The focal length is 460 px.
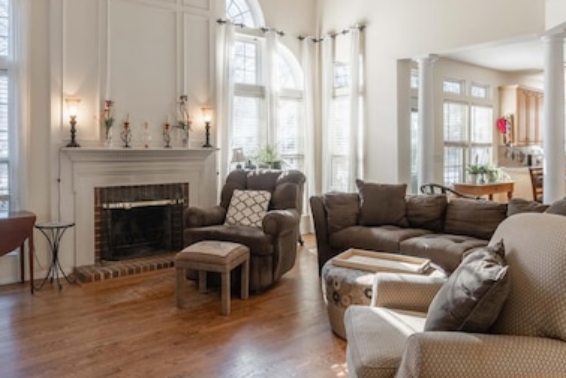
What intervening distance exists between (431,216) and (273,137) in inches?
99.9

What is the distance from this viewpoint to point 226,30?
5.59 metres

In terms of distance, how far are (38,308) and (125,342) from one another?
43.4 inches

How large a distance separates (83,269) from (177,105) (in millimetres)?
2046

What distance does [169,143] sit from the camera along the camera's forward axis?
5.14m

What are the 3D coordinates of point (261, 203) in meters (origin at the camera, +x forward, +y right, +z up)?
(4.65, -0.23, -0.13)

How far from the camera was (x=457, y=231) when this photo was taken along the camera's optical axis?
429 centimetres

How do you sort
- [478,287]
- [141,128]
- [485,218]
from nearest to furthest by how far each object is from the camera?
[478,287]
[485,218]
[141,128]

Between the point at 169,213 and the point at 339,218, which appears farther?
the point at 169,213

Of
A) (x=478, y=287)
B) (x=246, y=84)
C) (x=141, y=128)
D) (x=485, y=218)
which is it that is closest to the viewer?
(x=478, y=287)

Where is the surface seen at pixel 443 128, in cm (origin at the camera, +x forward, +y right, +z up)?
(685, 236, 91)

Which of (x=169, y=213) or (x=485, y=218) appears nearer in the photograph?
(x=485, y=218)

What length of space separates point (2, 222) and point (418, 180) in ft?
15.5

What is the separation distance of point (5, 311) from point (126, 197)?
169 cm

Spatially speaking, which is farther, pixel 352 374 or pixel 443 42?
pixel 443 42

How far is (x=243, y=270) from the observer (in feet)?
12.7

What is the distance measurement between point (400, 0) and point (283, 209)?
3086 mm

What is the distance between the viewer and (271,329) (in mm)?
3272

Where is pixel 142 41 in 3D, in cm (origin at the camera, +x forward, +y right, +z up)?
(489, -155, 164)

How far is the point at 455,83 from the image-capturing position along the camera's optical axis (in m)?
7.04

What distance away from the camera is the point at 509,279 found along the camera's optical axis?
177cm

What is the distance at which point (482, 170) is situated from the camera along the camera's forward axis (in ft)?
20.9

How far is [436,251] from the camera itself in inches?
150
